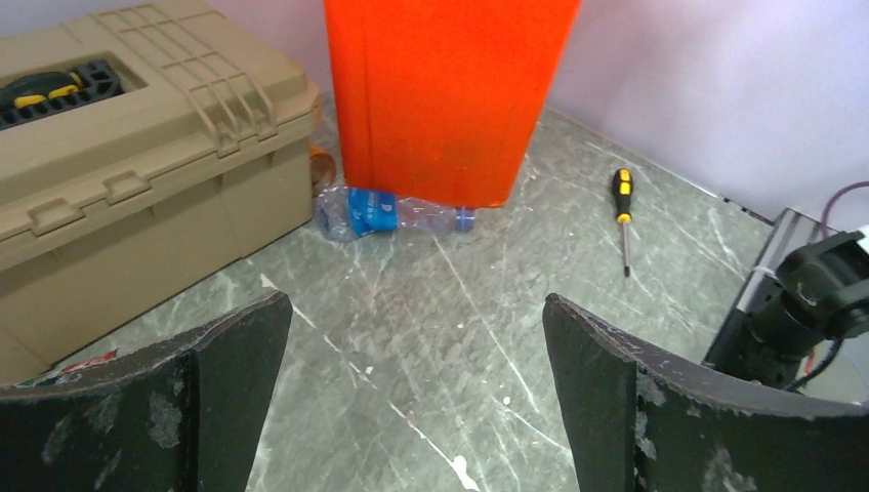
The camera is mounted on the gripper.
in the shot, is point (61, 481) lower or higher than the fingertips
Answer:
lower
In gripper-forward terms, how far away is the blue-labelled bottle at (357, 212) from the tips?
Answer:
291 millimetres
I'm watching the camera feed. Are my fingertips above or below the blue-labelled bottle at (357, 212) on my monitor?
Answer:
below
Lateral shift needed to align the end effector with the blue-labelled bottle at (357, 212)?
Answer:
left 89 millimetres
